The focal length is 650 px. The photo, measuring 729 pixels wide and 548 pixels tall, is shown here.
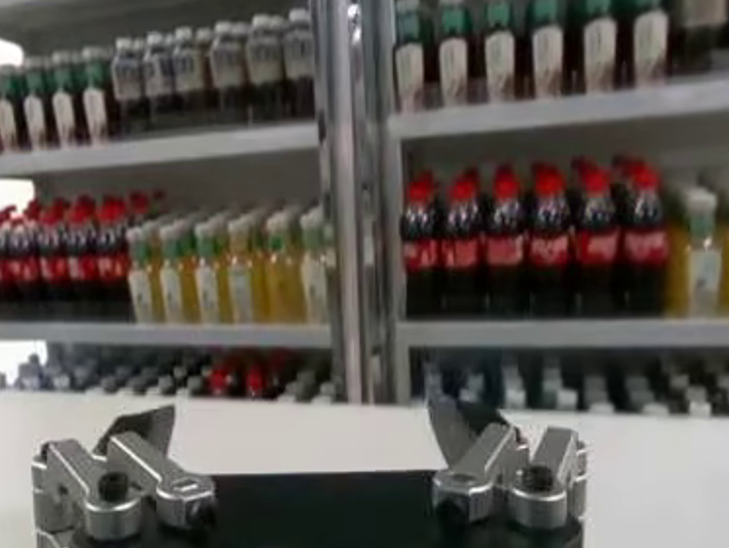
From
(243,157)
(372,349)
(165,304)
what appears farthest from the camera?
(243,157)

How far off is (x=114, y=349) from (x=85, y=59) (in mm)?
655

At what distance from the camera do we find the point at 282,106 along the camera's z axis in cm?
117.7

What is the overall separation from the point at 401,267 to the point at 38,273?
29.63 inches

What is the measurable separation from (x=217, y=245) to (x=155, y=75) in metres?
0.345

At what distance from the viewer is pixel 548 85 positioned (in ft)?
3.509

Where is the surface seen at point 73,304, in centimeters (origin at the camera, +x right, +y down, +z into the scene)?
(-60.5, 6.3, 128.8)

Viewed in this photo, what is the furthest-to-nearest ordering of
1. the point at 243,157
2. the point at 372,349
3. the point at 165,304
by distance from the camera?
the point at 243,157, the point at 165,304, the point at 372,349

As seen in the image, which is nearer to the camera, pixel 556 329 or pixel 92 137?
pixel 556 329

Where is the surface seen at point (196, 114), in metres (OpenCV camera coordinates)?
(-0.320, -0.303, 1.207)

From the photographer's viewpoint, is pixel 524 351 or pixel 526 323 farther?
pixel 524 351

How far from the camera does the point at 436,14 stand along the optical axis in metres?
1.094

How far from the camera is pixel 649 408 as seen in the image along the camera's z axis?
42.94 inches

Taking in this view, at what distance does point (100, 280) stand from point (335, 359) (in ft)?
1.745

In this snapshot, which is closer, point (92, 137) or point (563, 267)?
point (563, 267)

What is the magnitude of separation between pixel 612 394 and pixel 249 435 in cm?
83.0

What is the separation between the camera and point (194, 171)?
150.0cm

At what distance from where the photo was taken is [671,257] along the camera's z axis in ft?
3.507

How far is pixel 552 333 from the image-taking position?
107.9cm

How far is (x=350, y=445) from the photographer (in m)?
0.555

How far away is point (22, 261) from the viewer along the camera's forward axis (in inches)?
50.38

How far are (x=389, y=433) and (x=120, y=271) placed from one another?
85.4 cm

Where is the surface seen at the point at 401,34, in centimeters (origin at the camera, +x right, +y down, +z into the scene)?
(5.9, -39.5, 108.3)
